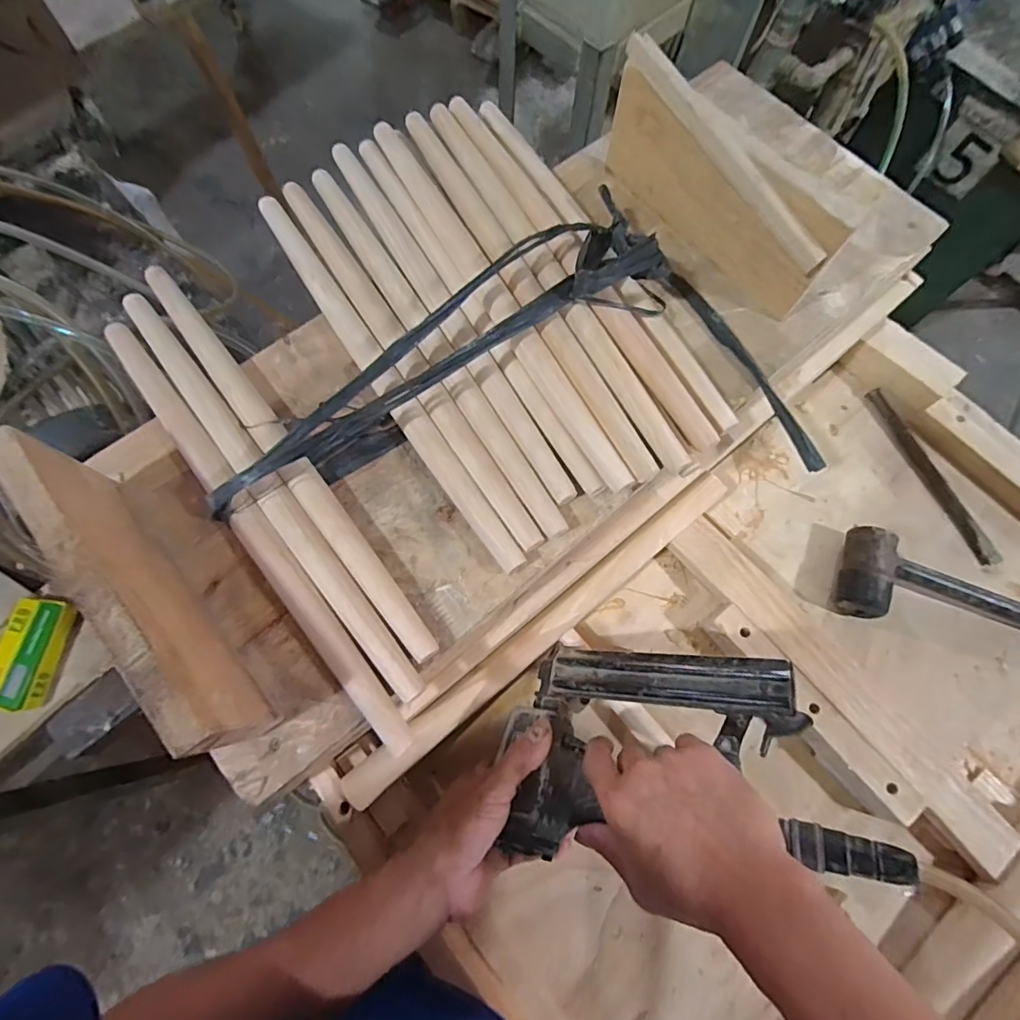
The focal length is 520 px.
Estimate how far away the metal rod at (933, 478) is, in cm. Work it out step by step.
Endpoints: (868, 392), (994, 565)
Actual span ~ 24.2 cm
Span in the image = sqrt((994 - 868)**2 + (565 - 392)**2) = 214 px
Distance = focal length * actual span / span in the image = 520 * 24.2 / 214 = 58.8 cm
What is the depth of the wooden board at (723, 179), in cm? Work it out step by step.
Endpoints: (628, 41), (840, 246)
Actual span ~ 24.9 cm
Span in the image = sqrt((840 - 628)**2 + (246 - 41)**2) = 295 px
Distance = focal length * actual span / span in the image = 520 * 24.9 / 295 = 43.9 cm
